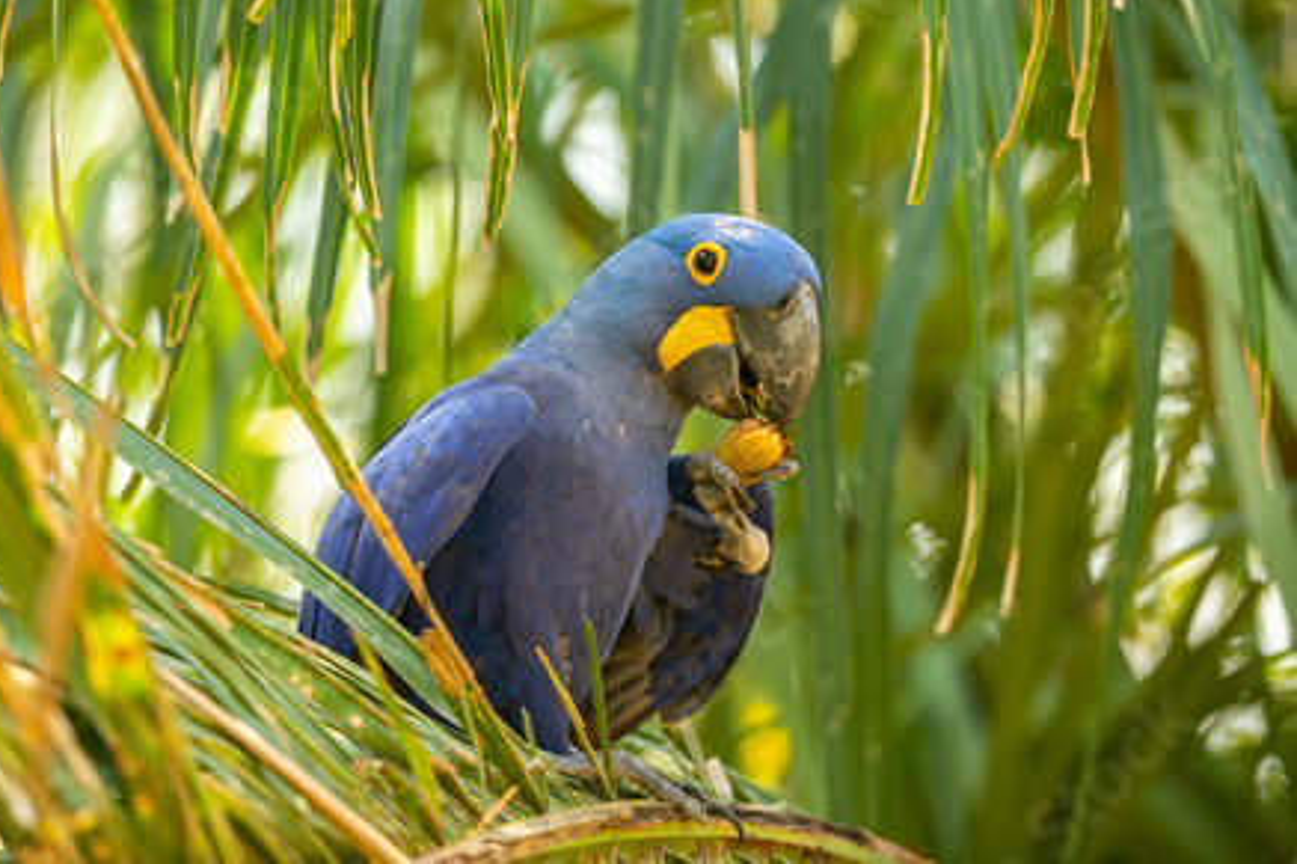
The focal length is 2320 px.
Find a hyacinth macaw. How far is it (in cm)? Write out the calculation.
Pixel: (601, 482)
Endpoints: (476, 672), (767, 227)
Span in pixels = √((767 - 476)² + (672 - 227)²) = 532 px
Actual span ≈ 28.0 cm
Distance from the camera = focal length × actual span / span in pixels = 2320 × 28.0 / 532 = 122.1 cm
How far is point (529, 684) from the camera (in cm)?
120.9
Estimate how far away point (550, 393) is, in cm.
122.9
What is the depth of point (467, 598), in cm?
122.4
